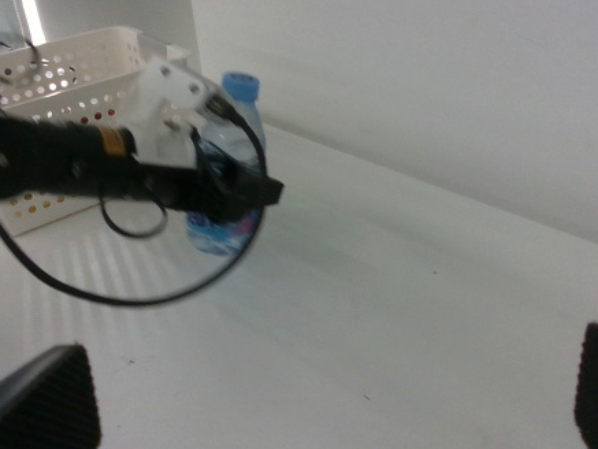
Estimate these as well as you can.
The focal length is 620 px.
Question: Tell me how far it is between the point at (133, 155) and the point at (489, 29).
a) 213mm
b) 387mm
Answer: b

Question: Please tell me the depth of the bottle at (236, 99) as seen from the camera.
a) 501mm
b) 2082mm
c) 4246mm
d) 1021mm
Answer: a

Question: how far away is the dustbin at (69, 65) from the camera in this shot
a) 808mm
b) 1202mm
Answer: a

